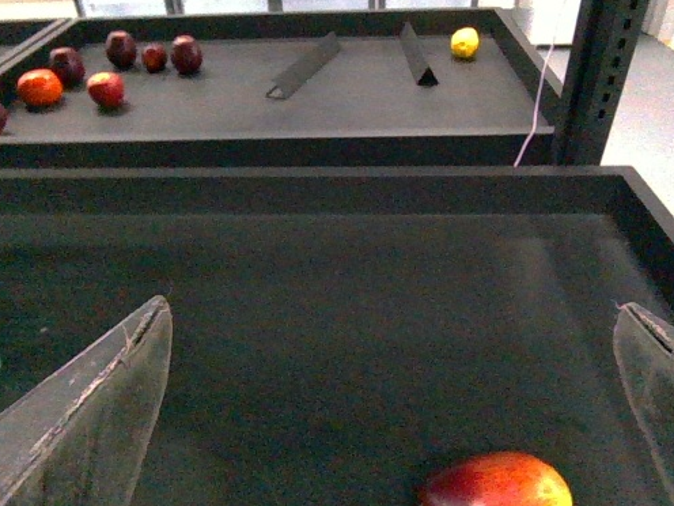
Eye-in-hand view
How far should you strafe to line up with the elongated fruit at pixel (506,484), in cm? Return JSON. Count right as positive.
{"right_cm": 11.4}
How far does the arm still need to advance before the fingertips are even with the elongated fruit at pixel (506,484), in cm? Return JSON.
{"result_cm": 17.6}
